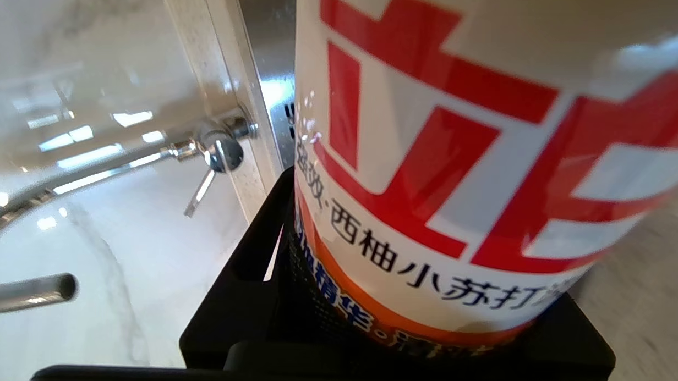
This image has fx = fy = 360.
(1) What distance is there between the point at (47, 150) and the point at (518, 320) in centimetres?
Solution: Just about 55.9 cm.
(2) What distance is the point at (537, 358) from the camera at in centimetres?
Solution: Roughly 6.7 cm.
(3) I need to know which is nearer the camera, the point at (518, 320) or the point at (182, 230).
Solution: The point at (518, 320), by the look of it.
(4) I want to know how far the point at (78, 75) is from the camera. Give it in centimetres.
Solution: The camera is 43.1 cm from the point at (78, 75).
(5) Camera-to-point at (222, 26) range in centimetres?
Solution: Roughly 44.3 cm.
